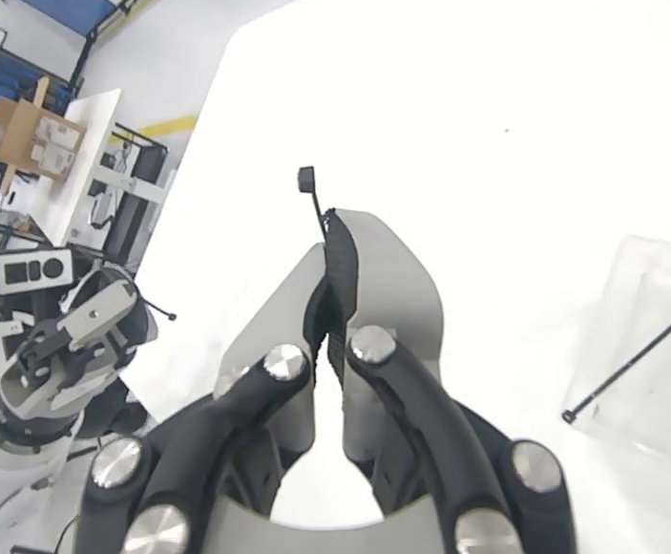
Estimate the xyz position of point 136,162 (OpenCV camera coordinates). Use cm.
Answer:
(-118.6, -70.9, 257.1)

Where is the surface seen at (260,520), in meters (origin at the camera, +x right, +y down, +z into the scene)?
(-0.010, 0.035, 0.066)

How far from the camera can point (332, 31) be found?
482 millimetres

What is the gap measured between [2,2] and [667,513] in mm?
5283

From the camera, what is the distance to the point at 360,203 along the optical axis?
1.248ft

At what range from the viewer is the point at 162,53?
9.668 feet

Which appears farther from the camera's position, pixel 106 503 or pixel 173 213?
pixel 173 213

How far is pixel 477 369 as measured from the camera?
27.4cm

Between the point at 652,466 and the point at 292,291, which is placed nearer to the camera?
the point at 292,291

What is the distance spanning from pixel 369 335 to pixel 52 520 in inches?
120.28

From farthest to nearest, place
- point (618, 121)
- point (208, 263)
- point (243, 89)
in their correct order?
1. point (243, 89)
2. point (208, 263)
3. point (618, 121)

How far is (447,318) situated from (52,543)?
288.8 centimetres

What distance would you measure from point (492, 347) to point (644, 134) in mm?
150

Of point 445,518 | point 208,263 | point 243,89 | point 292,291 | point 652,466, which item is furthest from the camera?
point 243,89

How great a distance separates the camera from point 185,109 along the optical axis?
2467 millimetres

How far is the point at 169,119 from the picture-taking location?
8.530ft

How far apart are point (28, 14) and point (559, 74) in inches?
200.69

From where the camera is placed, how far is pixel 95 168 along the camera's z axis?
55.92 inches

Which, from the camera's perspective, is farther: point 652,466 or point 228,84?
point 228,84

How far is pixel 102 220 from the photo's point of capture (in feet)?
9.049

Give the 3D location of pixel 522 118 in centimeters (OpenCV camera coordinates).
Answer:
(13.3, -11.2, 29.1)

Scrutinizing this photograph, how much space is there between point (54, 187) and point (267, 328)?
6.308 ft

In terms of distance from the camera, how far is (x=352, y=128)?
1.357ft
